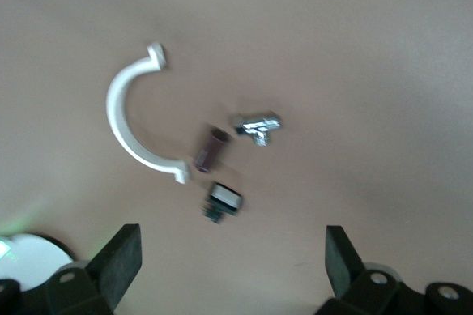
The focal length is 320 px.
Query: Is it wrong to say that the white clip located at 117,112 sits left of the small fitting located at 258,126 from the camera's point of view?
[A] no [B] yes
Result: A
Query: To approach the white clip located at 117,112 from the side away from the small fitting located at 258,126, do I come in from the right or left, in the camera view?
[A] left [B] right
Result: A
